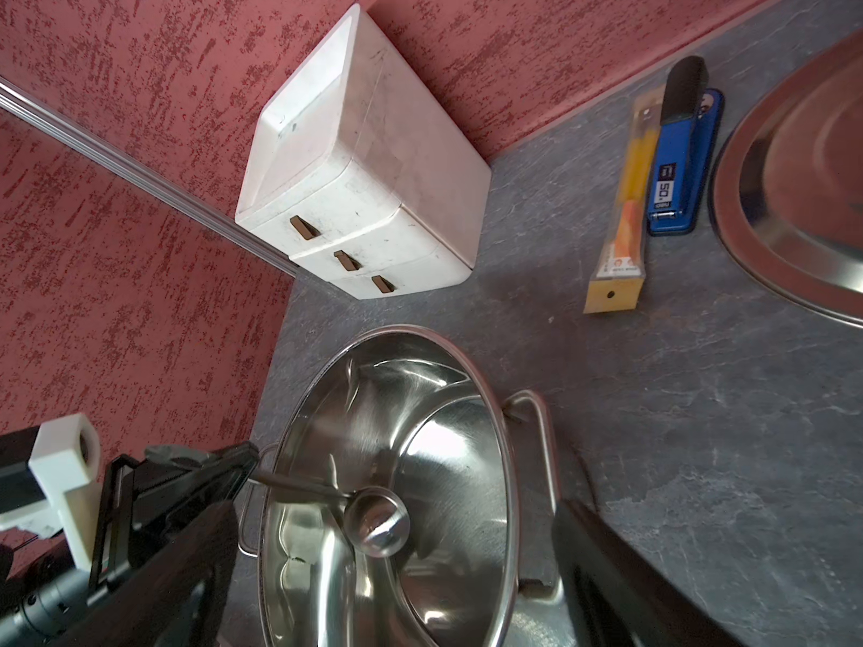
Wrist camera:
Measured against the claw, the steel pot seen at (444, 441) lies right.
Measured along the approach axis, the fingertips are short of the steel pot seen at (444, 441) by 263 millimetres.
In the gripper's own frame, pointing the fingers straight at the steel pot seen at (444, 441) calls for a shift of 63 millimetres right and 230 millimetres down.
